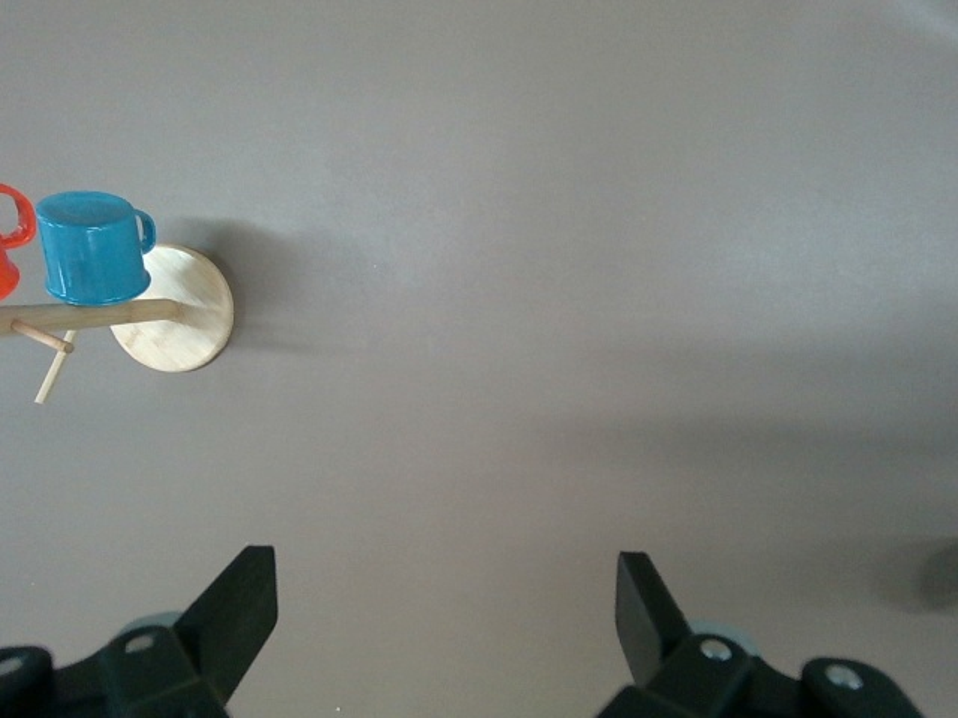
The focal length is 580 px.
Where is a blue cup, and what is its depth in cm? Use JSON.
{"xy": [95, 243], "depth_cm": 43.6}
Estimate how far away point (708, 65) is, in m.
0.543
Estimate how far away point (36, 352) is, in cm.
60.7
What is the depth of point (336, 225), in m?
0.576
